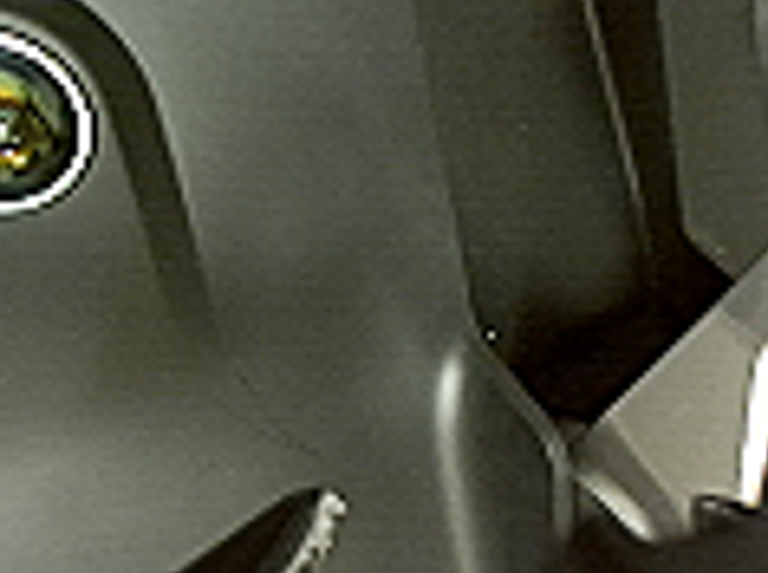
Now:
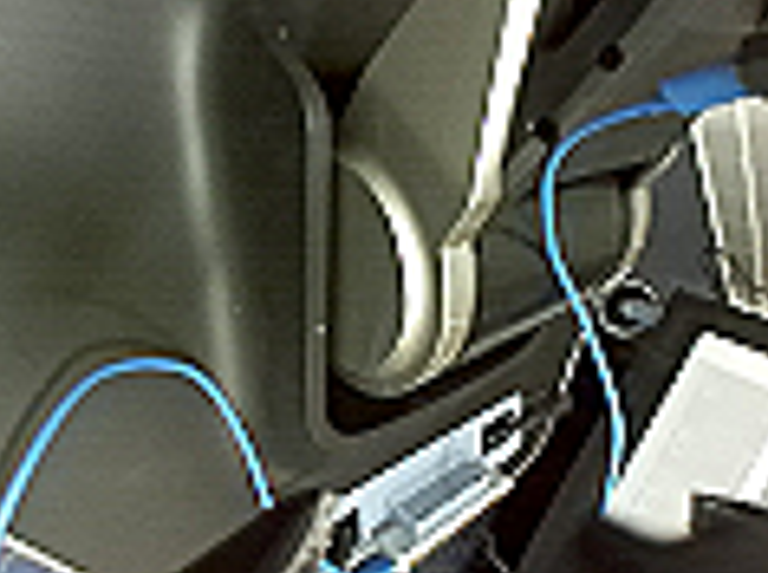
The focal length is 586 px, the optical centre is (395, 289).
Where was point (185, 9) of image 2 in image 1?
[435, 376]
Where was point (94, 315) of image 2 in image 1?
out of view
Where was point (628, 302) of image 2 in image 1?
out of view
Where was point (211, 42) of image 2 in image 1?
[458, 398]
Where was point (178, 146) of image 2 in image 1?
[439, 483]
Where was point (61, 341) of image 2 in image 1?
out of view
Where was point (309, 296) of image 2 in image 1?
out of view
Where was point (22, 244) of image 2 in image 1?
out of view
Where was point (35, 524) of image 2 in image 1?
out of view
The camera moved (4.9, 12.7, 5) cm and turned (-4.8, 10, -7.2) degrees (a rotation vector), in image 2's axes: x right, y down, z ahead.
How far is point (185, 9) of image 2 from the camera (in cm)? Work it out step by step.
Same point in image 1: (435, 376)
Lens distortion: small
Without the rotation = (435, 376) rotated by (4.8, -10, 7.2) degrees = (325, 324)
Parallax in y = 324 - 9 = 315 px
Pixels from centre = 324 - 289 = 35 px
Depth = (focal length × move down - pixels from centre × move ahead) / parallax = (586 × 12.7 - 35 × 5) / 315 = (7442.2 - 175) / 315 = 7267.2 / 315 = 23.1 cm
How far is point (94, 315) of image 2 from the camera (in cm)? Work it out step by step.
Same point in image 1: out of view, so can't triangulate
Depth ≈ 23.0 cm
